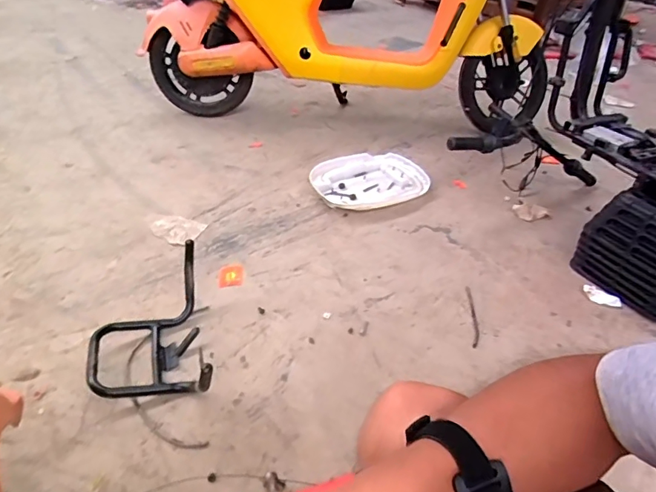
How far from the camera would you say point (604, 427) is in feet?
1.043

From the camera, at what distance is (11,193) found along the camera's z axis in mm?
1356

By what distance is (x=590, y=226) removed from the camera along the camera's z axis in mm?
1112

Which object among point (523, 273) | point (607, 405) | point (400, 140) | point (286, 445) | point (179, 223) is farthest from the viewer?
point (400, 140)

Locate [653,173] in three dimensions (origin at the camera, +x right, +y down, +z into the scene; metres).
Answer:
(0.734, -0.163, 1.022)

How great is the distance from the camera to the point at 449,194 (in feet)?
4.682

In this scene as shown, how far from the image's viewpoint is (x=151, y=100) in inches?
72.09

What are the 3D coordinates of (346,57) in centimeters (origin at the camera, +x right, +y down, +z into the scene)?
(6.4, -64.4, 158.2)

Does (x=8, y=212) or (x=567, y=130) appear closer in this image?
(x=567, y=130)

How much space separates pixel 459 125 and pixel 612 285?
0.952 metres

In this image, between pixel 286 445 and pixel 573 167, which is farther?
pixel 573 167

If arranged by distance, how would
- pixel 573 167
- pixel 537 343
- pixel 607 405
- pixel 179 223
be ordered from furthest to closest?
pixel 573 167, pixel 179 223, pixel 537 343, pixel 607 405

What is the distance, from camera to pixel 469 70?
65.60 inches

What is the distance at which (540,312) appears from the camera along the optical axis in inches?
41.66

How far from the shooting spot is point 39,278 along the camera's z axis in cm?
111.7

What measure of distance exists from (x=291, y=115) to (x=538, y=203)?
992mm

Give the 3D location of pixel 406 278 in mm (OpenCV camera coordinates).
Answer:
(189, 77, 1129)

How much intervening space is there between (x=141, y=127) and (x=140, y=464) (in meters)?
1.231

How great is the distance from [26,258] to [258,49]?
0.944 m

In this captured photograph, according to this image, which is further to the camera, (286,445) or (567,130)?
(567,130)

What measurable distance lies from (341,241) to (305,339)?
34.2cm

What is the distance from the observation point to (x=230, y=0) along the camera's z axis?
151.0cm

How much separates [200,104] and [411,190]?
0.906 meters
